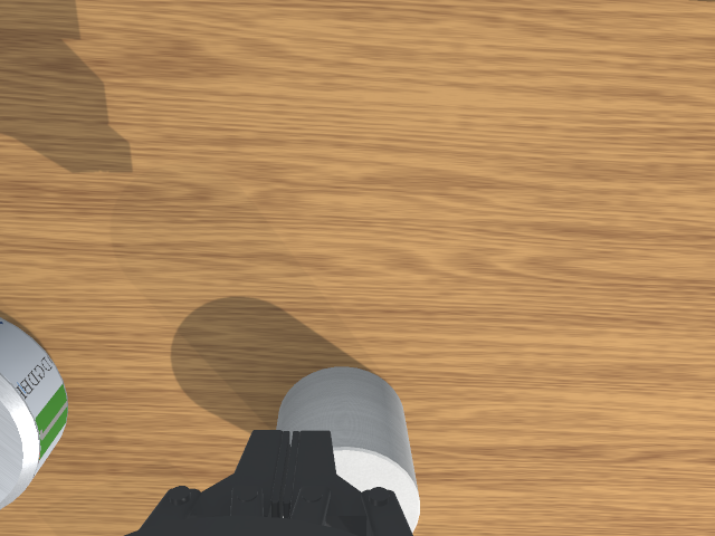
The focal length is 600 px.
| the cylinder near (358,430) depth estimate (millimetres) | 217 |
| distance from the cylinder near (358,430) to the surface at (524,489) (millimetres) | 116 |
| the surface at (577,517) depth (millimetres) | 294 |
| depth at the surface at (350,31) (millimetres) | 210 |
| nearer item, the surface at (98,194) vs the surface at (218,414) | surface at (98,194) |
| larger camera distance the surface at (692,407) or the surface at (606,18) | surface at (692,407) |
